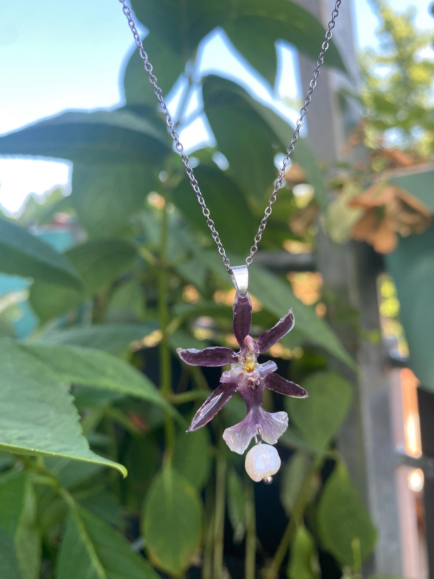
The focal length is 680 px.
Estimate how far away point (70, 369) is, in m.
0.20
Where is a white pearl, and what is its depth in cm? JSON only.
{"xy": [261, 461], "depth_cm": 16.2}
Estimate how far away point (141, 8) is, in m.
0.24
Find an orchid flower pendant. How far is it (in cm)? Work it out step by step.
Pixel: (247, 388)
Edge pixels: (234, 268), (256, 480)
Size in pixels = √((256 - 234)² + (480 - 268)²) = 213 px
Real size ≈ 5.3 cm
Depth = focal length × real size / size in pixels = 680 × 5.3 / 213 = 16.9 cm
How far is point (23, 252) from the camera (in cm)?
21.5
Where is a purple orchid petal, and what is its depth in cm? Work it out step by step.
Pixel: (252, 427)
Edge pixels: (224, 440), (287, 417)
Size in pixels = √((287 - 224)² + (440 - 417)²) = 67 px
Real size ≈ 1.7 cm
Depth = focal length × real size / size in pixels = 680 × 1.7 / 67 = 17.3 cm
